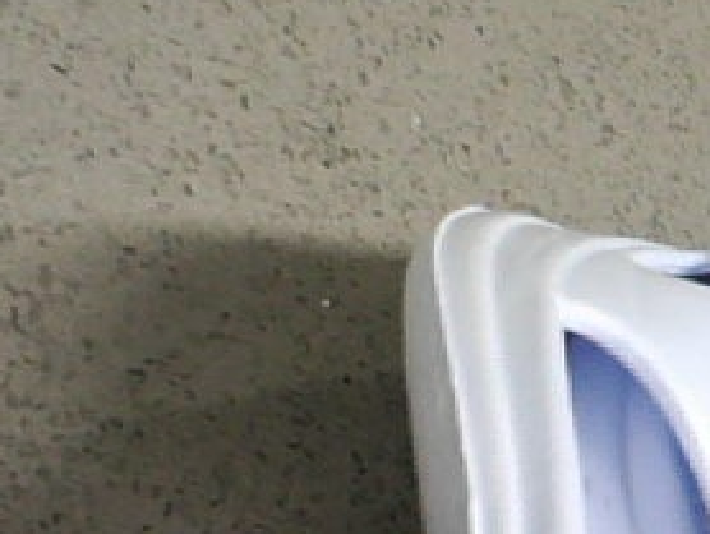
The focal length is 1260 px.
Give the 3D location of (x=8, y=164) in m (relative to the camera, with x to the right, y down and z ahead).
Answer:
(-0.056, -0.017, 0.218)

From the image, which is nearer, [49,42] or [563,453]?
[563,453]

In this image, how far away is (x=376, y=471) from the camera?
239mm

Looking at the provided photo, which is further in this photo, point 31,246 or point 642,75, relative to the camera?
point 642,75

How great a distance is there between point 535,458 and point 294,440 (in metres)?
0.116

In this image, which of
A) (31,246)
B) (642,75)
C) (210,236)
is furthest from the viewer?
(642,75)

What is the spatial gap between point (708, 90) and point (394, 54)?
0.115 meters

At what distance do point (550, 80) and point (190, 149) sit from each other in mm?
108

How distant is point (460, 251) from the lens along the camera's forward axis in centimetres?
14.9

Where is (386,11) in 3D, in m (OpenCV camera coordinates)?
(0.007, -0.056, 0.283)

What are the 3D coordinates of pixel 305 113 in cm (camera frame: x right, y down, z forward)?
(-1.0, -3.1, 25.9)

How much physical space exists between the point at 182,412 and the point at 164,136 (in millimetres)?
52

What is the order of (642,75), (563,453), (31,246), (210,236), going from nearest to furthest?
(563,453) → (31,246) → (210,236) → (642,75)

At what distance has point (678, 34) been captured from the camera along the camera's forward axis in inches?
13.82

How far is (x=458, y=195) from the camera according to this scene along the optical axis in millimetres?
277

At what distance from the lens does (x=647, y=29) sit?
0.342 meters

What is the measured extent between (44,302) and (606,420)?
99 millimetres

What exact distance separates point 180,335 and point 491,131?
10.0 centimetres

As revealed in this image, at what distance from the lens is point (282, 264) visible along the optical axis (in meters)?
0.243

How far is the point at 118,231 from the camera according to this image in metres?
0.225

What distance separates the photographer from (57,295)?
215mm

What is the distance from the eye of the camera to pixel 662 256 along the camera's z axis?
0.174 metres
